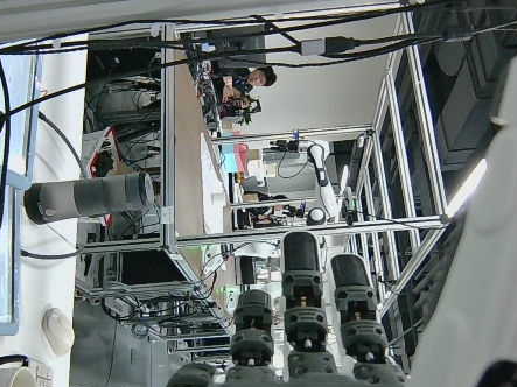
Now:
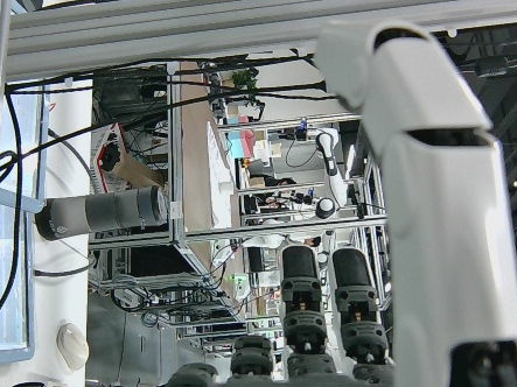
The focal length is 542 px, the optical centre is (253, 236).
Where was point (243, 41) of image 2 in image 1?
[224, 3]
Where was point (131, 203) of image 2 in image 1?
[119, 188]
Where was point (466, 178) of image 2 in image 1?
moved
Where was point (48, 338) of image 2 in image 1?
[33, 319]
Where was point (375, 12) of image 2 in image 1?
out of view
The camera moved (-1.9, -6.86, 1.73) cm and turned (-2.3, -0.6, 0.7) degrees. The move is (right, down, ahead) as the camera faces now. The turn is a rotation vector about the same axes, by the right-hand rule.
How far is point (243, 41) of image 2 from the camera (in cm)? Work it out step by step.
Same point in image 1: (224, 3)
Lens distortion: small
With the camera's turn undone = (224, 3) rotated by (2.3, 0.6, -0.7) degrees = (226, -23)
Shift in y = -23 − 41 = -64 px
Pixels from centre = -23 − 236 = -259 px
Depth = (focal length × move down − pixels from centre × move ahead) ÷ shift = (542 × (-6.86) − (-259) × 1.73) ÷ (-64) = (-3718.12 − (-448.07)) ÷ (-64) = -3270.05 ÷ (-64) = 51.1 cm
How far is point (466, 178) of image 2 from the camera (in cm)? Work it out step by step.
Same point in image 1: it moved, so can't triangulate
Depth ≈ 14.9 cm
